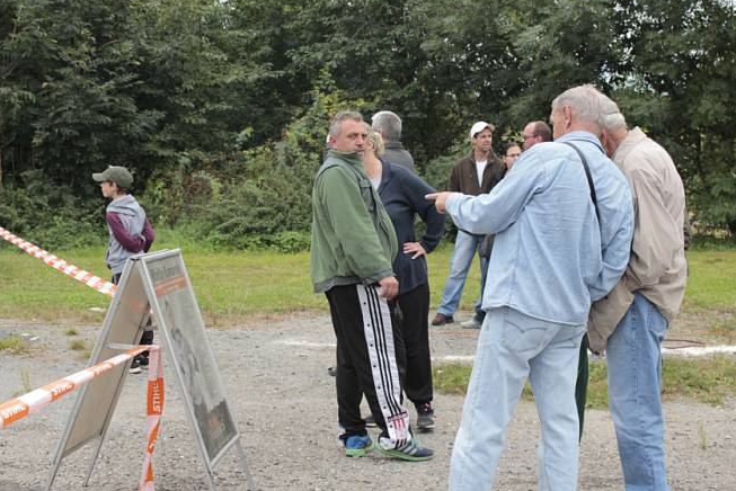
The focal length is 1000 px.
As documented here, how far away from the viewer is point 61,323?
32.9ft

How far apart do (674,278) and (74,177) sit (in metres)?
17.9

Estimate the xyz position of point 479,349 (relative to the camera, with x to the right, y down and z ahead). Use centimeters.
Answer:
(46, 43, 407)

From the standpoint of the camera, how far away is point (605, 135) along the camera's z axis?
4.66 m

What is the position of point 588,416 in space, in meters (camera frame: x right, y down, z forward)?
(1.44, 1.11, 6.48)

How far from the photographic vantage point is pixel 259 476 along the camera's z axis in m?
5.37

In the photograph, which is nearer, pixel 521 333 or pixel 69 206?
pixel 521 333

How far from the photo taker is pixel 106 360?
480cm

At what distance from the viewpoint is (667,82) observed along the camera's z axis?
18028 mm

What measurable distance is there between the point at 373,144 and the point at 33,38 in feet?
48.3

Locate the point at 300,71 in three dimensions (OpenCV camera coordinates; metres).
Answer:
(-1.57, -4.05, 23.33)

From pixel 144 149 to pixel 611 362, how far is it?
57.5ft

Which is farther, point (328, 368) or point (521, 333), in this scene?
point (328, 368)

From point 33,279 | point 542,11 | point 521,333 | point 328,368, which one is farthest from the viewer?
point 542,11

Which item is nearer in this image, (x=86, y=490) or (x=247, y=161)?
(x=86, y=490)

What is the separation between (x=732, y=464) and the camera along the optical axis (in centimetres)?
553

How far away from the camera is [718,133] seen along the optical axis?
1798 centimetres

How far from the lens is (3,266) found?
1477 cm

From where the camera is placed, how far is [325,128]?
19.8 metres

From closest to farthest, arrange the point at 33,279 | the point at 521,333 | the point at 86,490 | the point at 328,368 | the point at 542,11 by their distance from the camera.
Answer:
the point at 521,333 < the point at 86,490 < the point at 328,368 < the point at 33,279 < the point at 542,11

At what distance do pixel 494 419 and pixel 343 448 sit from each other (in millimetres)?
2018

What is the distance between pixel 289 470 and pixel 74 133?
15532mm

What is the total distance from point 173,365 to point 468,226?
4.95ft
